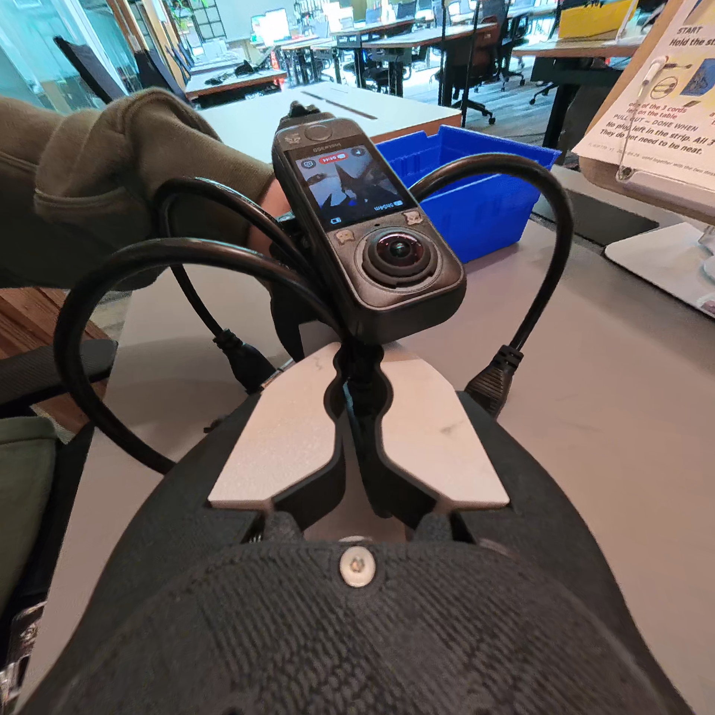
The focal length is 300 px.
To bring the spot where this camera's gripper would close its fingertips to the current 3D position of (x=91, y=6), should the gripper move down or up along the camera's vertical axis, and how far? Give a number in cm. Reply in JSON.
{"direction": "up", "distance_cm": 489.9}

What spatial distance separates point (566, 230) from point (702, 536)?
0.641ft

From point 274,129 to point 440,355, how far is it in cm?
98.2

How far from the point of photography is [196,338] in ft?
1.164

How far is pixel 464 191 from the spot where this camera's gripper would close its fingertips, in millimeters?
245

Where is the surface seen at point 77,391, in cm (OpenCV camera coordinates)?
(-10.5, 1.3, 11.2)

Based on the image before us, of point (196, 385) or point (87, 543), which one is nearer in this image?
point (87, 543)

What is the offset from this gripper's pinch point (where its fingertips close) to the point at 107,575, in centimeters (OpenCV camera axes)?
(-4.4, 4.6, -9.3)

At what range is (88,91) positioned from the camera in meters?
3.899

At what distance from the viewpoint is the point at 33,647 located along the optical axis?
0.179 m

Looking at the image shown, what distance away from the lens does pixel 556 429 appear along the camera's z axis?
0.229 meters

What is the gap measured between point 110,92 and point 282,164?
3.975ft

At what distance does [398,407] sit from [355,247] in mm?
57

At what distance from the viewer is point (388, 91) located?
11.561 ft

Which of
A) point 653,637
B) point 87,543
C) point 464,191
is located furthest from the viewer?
point 464,191

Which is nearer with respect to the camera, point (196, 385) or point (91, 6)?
point (196, 385)

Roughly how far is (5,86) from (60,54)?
3.178ft

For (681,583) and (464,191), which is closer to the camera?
(681,583)

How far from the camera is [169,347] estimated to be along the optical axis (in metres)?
0.351

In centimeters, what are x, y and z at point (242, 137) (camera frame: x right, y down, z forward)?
(-34.1, -65.3, 89.0)

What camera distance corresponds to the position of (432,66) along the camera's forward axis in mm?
4751

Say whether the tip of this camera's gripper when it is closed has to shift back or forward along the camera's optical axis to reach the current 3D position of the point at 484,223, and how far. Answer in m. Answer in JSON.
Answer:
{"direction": "forward", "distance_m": 0.204}

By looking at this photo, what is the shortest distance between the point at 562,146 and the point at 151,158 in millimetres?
2744

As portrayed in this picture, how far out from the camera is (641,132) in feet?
0.855

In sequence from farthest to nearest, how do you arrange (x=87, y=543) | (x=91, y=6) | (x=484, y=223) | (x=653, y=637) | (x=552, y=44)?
(x=91, y=6), (x=552, y=44), (x=484, y=223), (x=87, y=543), (x=653, y=637)

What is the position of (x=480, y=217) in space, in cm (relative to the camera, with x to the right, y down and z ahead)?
(13.9, -15.8, 33.8)

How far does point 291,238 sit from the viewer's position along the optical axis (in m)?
0.141
